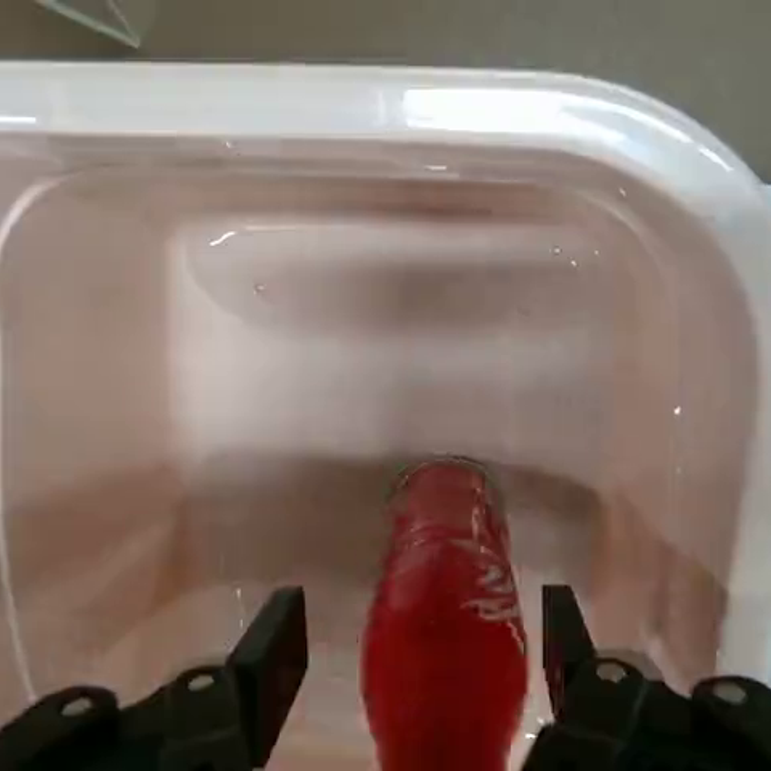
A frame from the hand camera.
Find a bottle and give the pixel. (440, 625)
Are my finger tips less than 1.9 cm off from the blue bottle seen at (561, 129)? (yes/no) no blue bottle in this image
